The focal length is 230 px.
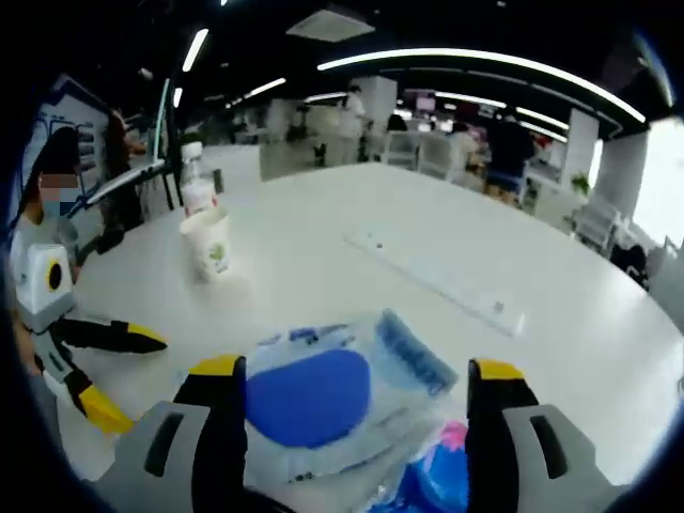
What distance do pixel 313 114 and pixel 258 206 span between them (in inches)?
208.81

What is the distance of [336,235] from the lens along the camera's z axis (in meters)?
0.376

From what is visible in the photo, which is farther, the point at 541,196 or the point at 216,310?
the point at 541,196

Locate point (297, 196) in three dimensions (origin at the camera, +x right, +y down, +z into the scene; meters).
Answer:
(-0.141, -0.160, 0.539)

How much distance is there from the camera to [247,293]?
250mm

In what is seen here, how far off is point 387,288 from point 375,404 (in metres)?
0.151

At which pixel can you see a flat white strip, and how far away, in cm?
(433, 273), 30.2 cm

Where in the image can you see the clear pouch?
(331,390)

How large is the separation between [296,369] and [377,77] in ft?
18.582

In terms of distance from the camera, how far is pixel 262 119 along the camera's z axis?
430.6 centimetres

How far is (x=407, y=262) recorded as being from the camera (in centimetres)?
32.0

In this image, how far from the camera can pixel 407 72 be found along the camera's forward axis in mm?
3786

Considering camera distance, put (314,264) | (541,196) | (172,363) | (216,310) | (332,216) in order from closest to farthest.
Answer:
1. (172,363)
2. (216,310)
3. (314,264)
4. (332,216)
5. (541,196)

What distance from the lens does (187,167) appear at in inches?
9.45

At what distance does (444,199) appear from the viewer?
0.588 m

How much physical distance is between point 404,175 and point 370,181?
0.185 m

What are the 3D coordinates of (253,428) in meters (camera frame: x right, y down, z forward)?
(-0.074, 0.124, 0.121)

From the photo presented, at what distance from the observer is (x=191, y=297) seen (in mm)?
232

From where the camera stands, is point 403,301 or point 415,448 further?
point 403,301
